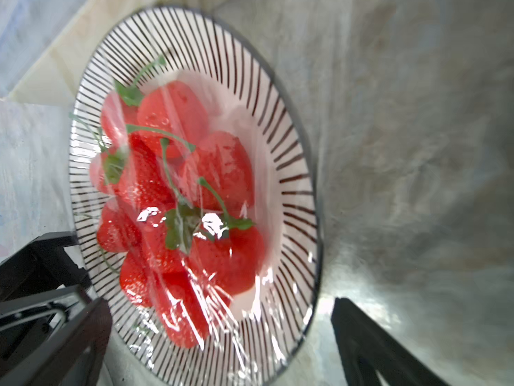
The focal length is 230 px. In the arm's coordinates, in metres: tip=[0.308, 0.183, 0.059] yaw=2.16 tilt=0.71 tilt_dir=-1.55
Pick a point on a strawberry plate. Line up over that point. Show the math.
Strawberry plate: at (192, 95)
Spot straight below the gripper: (279, 263)
Offset right in the picture ≈ -0.047 m
Offset up in the picture ≈ 0.090 m
Picture right, in the arm's axes = (cos(yaw), sin(yaw)) = (cos(2.16), sin(2.16)) = (-0.556, 0.831)
Picture up, in the arm's axes = (-sin(yaw), cos(yaw)) = (-0.831, -0.556)
Move = offset right × picture right + offset up × picture up = -0.047 × (-0.556, 0.831) + 0.090 × (-0.831, -0.556) = (-0.049, -0.089) m
New position = tip + move = (0.308, 0.183) + (-0.049, -0.089) = (0.259, 0.094) m
Length of the move = √((-0.049)² + (-0.089)²) = 0.102 m
Lined up already (within 0.02 m)? 0.102 ≥ 0.02, so no
